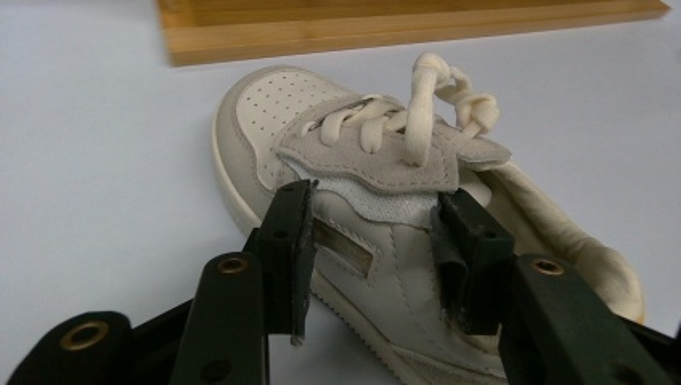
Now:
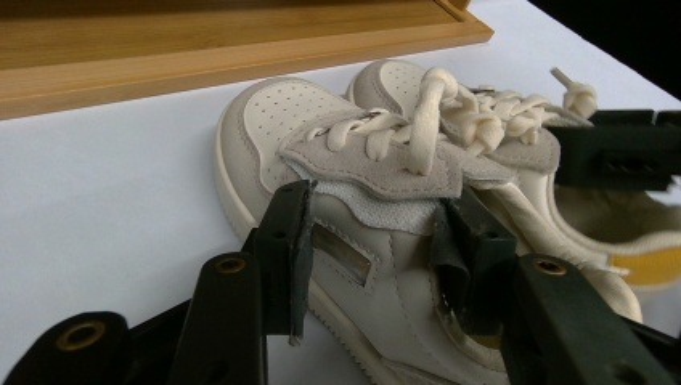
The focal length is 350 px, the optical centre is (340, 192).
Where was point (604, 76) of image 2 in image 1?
out of view
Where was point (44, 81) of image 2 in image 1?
[379, 25]
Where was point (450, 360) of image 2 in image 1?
moved
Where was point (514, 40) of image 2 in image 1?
out of view
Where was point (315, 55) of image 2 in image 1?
[530, 21]
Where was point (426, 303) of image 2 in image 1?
moved
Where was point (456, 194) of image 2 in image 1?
moved
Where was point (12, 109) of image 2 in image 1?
[365, 42]
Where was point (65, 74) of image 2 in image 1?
[388, 22]
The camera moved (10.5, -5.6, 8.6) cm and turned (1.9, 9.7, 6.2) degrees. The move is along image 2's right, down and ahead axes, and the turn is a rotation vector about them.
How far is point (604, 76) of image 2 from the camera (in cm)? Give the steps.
In image 1: out of view, so can't triangulate
Depth by eye ≈ 35.1 cm
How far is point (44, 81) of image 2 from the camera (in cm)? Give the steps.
In image 1: (379, 25)
Lens distortion: small
Without the rotation = (379, 25) rotated by (-1.9, -9.7, -6.2) degrees = (302, 39)
Parallax in x = 302 - 44 = 258 px
Pixels from centre = 302 - 340 = -38 px
Depth = (focal length · move right - pixels from centre · move ahead) / parallax = (350 · 10.5 - (-38) · 8.6) / 258 = (3675 - (-326.8)) / 258 = 4001.8 / 258 = 15.5 cm
